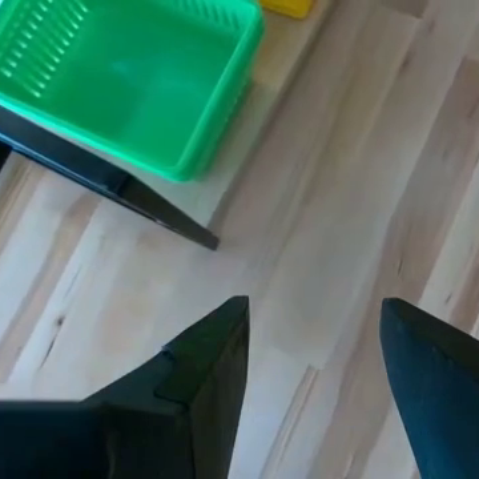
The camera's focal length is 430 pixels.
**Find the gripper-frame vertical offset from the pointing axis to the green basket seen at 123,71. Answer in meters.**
0.067 m up

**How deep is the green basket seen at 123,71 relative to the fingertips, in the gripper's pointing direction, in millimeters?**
246 mm

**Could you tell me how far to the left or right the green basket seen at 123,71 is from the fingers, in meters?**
0.131 m to the left

